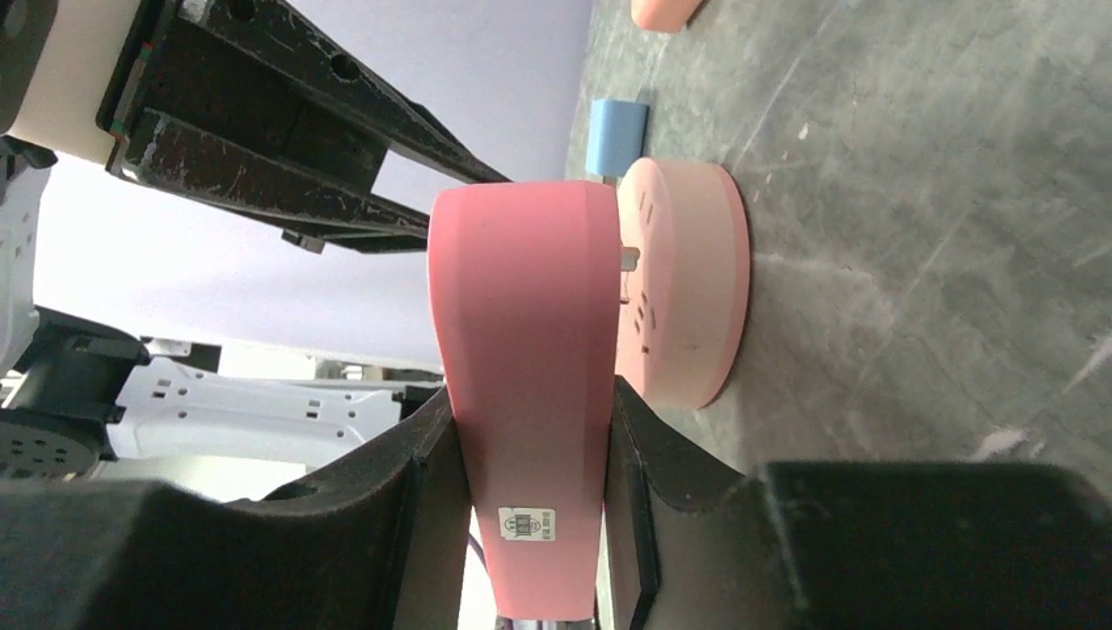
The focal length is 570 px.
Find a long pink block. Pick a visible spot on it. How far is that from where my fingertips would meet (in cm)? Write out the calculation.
Where the fingertips would meet: pixel (544, 384), depth ≈ 14.9 cm
Long pink block: pixel (522, 236), depth ≈ 9.1 cm
Forward = object depth - fingertip depth = 9.1 - 14.9 = -5.8 cm
Right of the fingertips ≈ -0.1 cm
Down from the fingertips ≈ -3.1 cm
Total distance = √(forward² + right² + down²) = √((-5.8)² + (-0.1)² + (-3.1)²) = 6.6 cm
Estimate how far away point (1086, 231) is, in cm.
8.8
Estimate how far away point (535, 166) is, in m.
0.644
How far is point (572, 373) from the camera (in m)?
0.101
